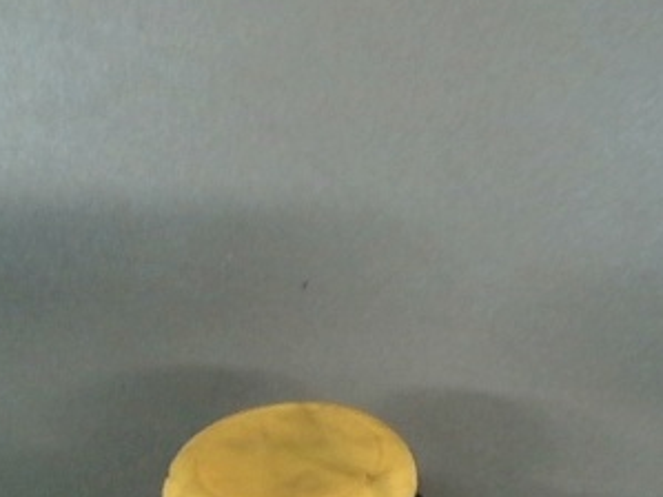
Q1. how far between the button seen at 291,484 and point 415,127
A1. It's about 8.9 centimeters.

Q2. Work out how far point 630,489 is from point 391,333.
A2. It comes to 6.3 centimeters.

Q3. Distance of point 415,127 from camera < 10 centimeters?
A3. no

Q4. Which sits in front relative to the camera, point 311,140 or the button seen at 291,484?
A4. The button seen at 291,484 is closer to the camera.

